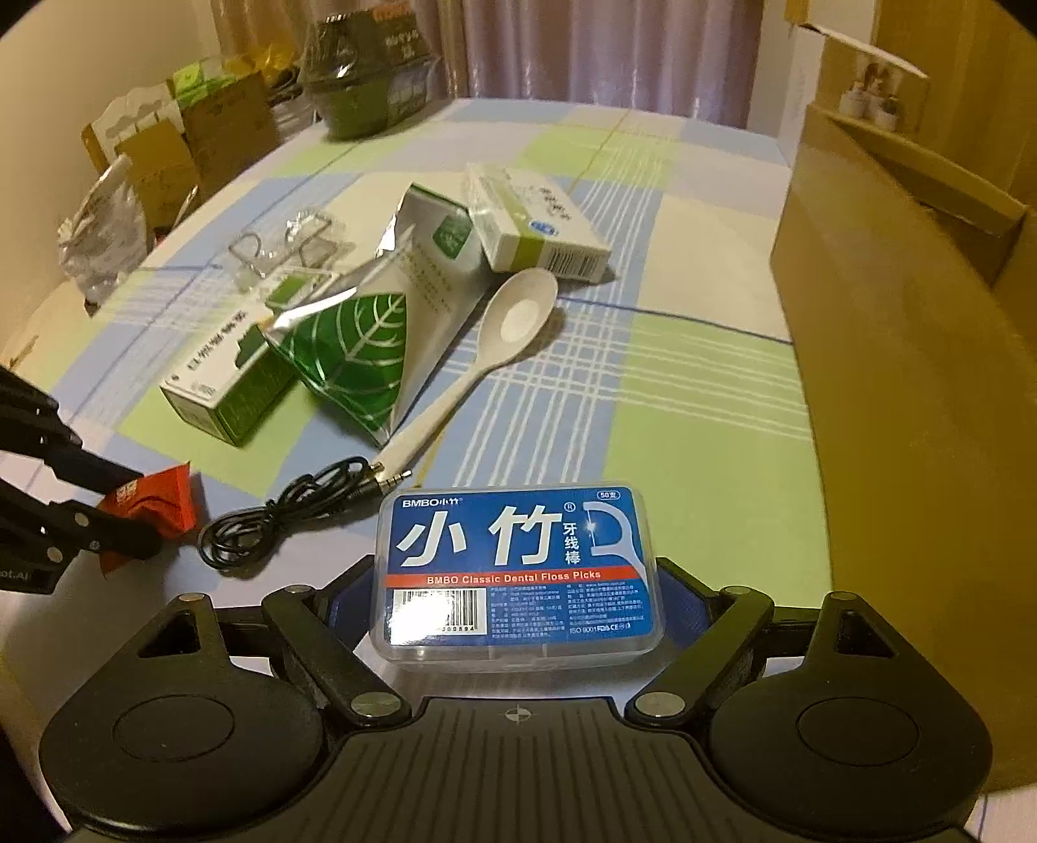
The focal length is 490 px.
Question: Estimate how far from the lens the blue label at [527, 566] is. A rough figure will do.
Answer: Approx. 5 in.

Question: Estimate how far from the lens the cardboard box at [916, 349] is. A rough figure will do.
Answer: Approx. 5 in.

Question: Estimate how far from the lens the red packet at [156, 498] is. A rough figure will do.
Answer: Approx. 7 in.

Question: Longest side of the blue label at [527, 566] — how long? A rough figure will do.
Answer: Approx. 3 in.

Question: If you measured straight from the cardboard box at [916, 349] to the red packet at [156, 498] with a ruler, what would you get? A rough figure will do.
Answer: Approx. 12 in.

